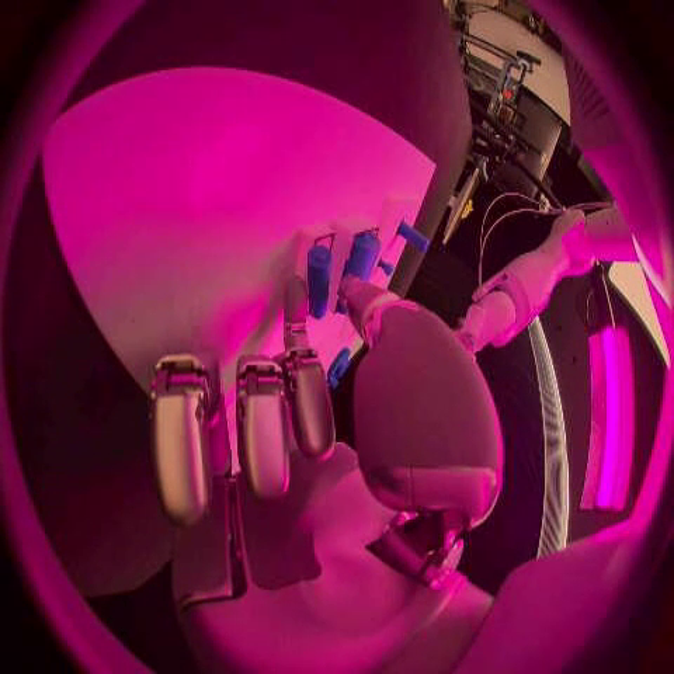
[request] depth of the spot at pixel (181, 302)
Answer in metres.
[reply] 0.072
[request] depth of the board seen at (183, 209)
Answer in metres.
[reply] 0.053
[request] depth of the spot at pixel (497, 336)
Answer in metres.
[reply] 0.290
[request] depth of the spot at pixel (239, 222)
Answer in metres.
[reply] 0.077
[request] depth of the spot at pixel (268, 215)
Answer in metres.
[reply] 0.088
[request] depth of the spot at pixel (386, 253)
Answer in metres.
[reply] 0.248
